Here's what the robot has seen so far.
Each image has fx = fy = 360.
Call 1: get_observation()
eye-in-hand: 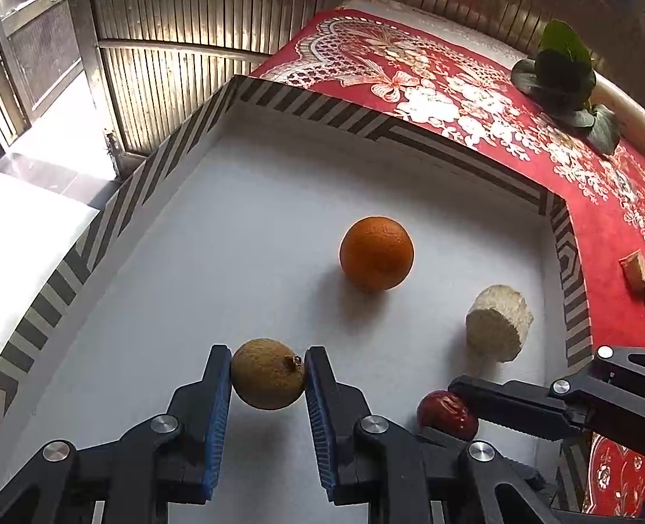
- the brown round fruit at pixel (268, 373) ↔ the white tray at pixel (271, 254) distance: 0.074 m
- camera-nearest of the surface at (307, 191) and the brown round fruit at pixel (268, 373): the brown round fruit at pixel (268, 373)
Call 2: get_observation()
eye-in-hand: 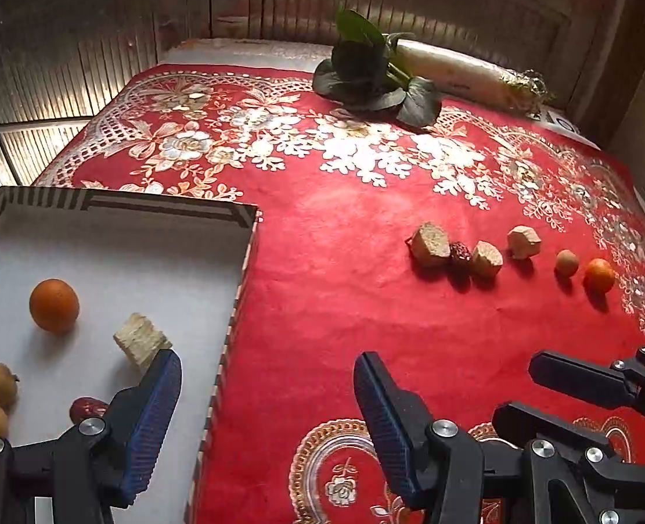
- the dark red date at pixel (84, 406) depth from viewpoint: 0.138 m
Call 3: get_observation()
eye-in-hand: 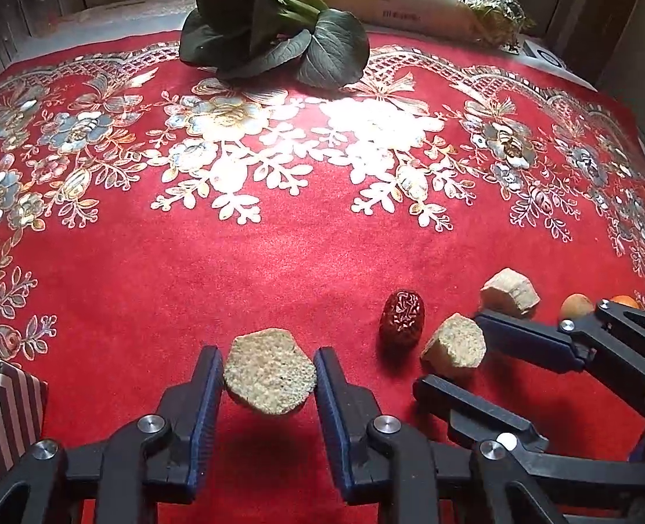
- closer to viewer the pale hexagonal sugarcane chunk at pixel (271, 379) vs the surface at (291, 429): the pale hexagonal sugarcane chunk at pixel (271, 379)
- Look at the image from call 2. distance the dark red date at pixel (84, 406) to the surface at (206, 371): 0.070 m
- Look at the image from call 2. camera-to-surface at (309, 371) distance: 0.195 m
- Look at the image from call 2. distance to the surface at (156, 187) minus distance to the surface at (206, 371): 0.092 m
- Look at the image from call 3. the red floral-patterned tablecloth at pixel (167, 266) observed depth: 0.160 m
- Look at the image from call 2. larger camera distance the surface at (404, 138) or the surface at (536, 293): the surface at (404, 138)
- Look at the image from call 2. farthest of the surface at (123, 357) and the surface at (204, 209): the surface at (204, 209)
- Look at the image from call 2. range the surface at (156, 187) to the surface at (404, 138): 0.263 m
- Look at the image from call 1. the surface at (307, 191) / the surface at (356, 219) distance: 0.031 m
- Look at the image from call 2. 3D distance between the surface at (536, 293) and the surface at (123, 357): 0.309 m
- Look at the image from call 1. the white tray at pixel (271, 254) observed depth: 0.168 m
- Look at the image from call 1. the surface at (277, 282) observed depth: 0.161 m
